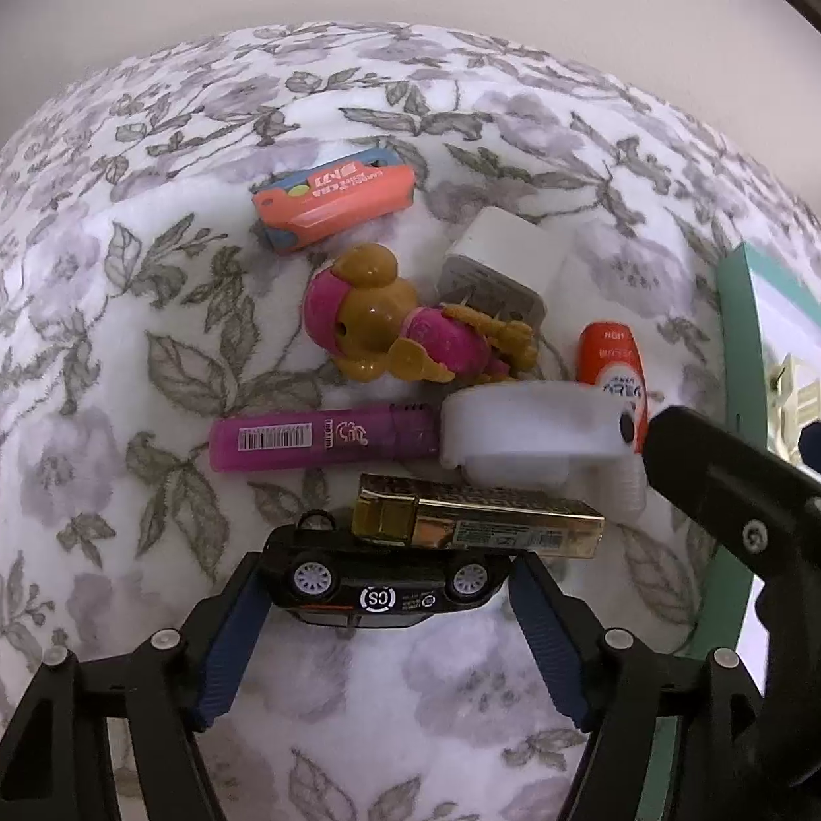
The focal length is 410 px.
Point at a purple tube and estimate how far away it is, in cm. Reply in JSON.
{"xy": [323, 437], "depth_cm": 13.4}
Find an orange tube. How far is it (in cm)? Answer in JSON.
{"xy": [610, 369], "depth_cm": 13.0}
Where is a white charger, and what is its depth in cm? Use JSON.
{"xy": [498, 270], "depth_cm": 12.3}
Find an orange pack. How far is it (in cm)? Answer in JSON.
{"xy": [334, 195], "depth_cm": 14.5}
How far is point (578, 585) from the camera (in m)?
0.133
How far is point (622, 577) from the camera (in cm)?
13.3
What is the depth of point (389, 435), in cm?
13.4
